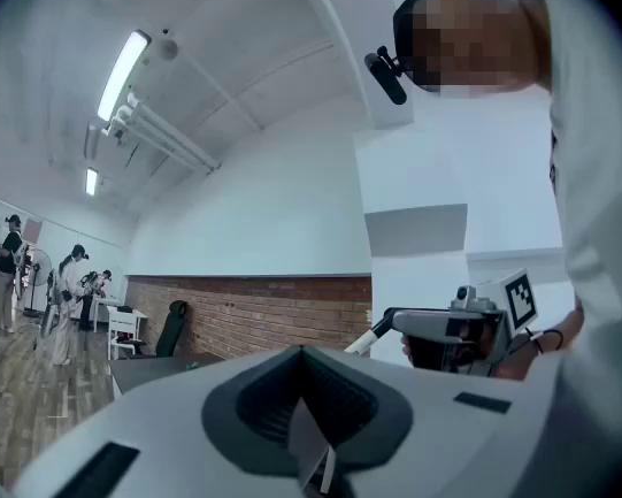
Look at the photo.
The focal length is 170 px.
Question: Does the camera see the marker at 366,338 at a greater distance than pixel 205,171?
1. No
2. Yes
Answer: 1. No

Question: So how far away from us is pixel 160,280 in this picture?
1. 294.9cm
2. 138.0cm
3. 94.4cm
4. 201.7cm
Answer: 4. 201.7cm

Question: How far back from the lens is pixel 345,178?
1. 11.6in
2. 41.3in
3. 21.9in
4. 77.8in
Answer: 2. 41.3in

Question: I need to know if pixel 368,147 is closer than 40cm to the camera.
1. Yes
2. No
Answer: 2. No

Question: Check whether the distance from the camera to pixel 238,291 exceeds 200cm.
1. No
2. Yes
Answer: 1. No

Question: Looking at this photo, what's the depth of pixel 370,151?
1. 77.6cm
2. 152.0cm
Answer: 1. 77.6cm

